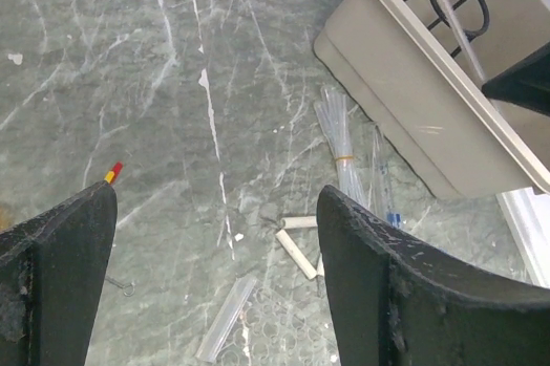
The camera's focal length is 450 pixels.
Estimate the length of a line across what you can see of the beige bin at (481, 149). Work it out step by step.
Real span: about 23.1 cm
Edges: (388, 138), (546, 5)
Apparent span = sqrt((546 - 388)^2 + (138 - 5)^2) = 207 px
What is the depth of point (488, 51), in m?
0.571
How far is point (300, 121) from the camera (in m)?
0.500
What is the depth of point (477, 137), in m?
0.427
